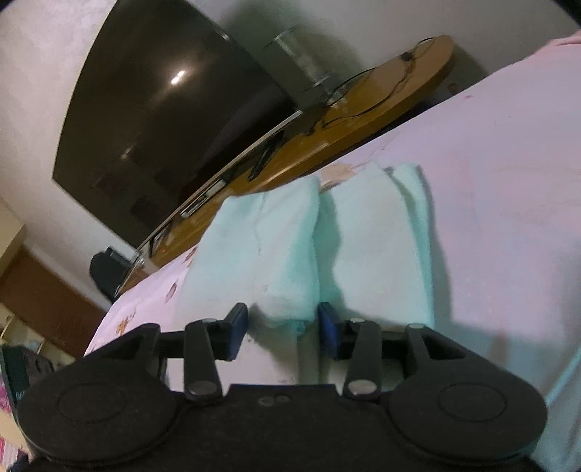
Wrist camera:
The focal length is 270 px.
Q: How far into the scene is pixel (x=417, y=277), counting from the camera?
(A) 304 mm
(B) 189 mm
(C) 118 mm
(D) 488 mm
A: C
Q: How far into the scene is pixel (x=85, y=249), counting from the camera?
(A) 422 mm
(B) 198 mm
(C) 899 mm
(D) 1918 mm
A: D
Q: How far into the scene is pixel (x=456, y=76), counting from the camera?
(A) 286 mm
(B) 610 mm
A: B
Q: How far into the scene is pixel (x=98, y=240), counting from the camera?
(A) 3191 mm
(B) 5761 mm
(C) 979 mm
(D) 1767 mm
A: D
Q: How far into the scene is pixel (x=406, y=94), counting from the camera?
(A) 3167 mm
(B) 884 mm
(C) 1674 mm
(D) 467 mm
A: D
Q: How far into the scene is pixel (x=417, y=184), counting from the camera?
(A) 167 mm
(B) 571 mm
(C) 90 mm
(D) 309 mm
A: A
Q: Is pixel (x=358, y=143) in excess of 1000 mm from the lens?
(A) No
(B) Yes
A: A
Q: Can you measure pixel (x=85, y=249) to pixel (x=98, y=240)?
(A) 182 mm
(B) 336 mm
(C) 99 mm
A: B
